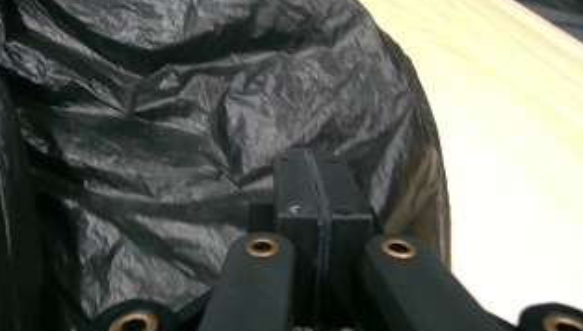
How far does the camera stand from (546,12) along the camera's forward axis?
4.817ft

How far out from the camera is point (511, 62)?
16.13 inches

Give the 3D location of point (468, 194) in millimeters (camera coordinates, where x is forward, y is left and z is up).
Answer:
(332, -141, -23)

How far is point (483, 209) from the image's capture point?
32.4 cm

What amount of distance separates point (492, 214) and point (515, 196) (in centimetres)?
2.6

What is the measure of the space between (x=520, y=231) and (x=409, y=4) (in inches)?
11.38

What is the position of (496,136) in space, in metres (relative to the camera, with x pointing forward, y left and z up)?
(0.360, -0.177, 0.025)

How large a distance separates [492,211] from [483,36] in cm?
21.1

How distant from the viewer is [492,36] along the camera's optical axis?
434mm

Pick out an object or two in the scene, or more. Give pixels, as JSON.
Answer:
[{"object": "bag", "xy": [149, 95]}]

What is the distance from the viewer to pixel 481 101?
38.5 centimetres

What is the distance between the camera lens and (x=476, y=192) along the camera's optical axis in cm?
33.2

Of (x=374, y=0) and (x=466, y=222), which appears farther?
(x=374, y=0)

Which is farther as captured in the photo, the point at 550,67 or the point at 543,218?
the point at 550,67

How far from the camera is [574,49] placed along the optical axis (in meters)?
0.41

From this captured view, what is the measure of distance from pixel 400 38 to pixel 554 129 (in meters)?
0.17

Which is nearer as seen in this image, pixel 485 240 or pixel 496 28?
pixel 485 240

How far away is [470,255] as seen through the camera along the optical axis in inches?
11.97
